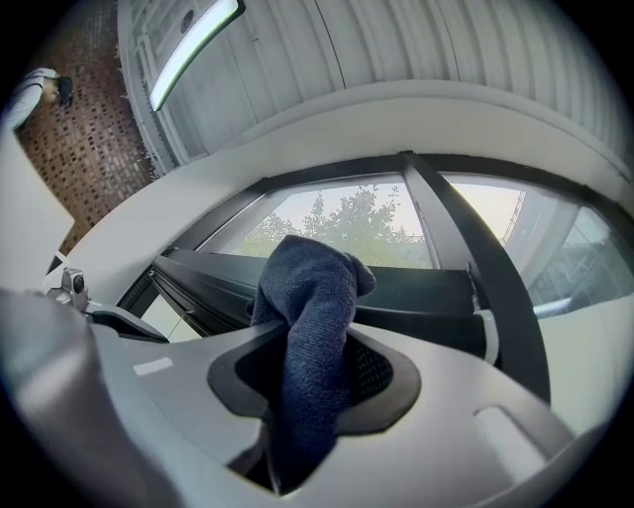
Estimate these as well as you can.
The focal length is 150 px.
Prompt: What's the camera depth reading for the cloth at (312,298)? Reply in plain English.
Response: Around 93 millimetres.

Prompt: Give the range difference of pixel (263,120) relative to pixel (195,171). Reply in plain English.
Response: 355 millimetres more distance.

Prompt: I'm wondering how far pixel (308,376) is from the cloth at (312,298). Reply in plain English.
Response: Best guess: 47 millimetres.

Prompt: How far away from the viewer does pixel (283,284) sit? Reply in plain English.
Response: About 102 millimetres from the camera.

Prompt: Depth to pixel (443,208), please. Reply in plain English.
Response: That's 220 millimetres.

